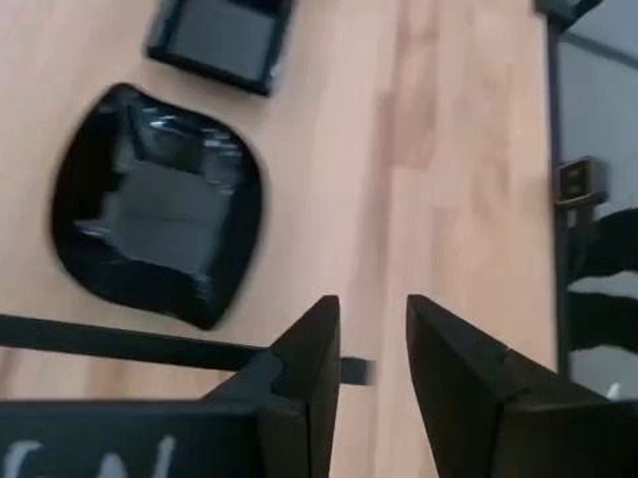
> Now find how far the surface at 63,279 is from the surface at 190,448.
approximately 180 mm
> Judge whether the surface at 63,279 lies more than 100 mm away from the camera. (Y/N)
Y
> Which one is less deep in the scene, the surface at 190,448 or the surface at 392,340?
the surface at 190,448
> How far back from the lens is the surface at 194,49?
approximately 208 mm
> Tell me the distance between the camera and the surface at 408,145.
approximately 431 mm
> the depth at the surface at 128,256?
approximately 175 mm
